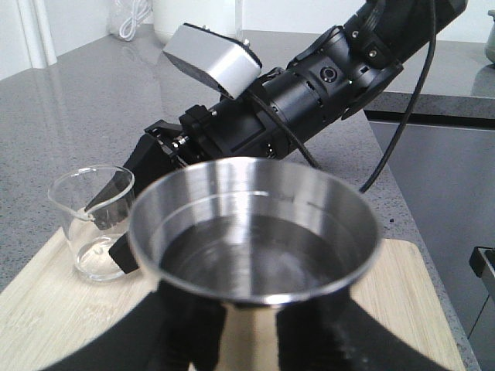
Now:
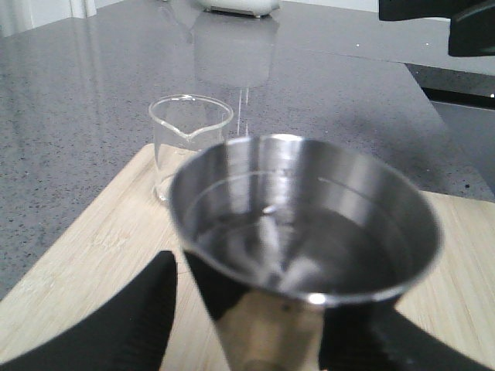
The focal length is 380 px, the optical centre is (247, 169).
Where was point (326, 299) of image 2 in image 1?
on the gripper
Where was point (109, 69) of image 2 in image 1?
[60, 124]
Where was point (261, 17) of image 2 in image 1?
hidden
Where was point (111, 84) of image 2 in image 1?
[59, 140]
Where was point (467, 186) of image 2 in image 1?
[392, 221]
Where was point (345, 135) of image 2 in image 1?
hidden
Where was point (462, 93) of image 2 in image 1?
[413, 113]
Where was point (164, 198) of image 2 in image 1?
[84, 268]
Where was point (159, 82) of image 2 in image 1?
[108, 133]
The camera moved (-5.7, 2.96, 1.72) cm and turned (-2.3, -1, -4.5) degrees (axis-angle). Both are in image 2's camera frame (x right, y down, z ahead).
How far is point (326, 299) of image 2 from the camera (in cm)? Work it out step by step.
In image 1: it moves with the camera, so can't triangulate
Depth ~ 7.0 cm
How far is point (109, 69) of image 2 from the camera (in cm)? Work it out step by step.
In image 1: (60, 124)
Lens distortion: small
Without the rotation = (60, 124) rotated by (2.3, 1, 4.5) degrees = (72, 95)
Shift in x = 72 - 109 = -37 px
Pixels from centre = 72 - 247 = -175 px
Depth = (focal length * move right - pixels from centre * move ahead) / shift = (380 * (-5.7) - (-175) * 1.72) / (-37) = (-2166 - (-301)) / (-37) = -1865 / (-37) = 50.4 cm
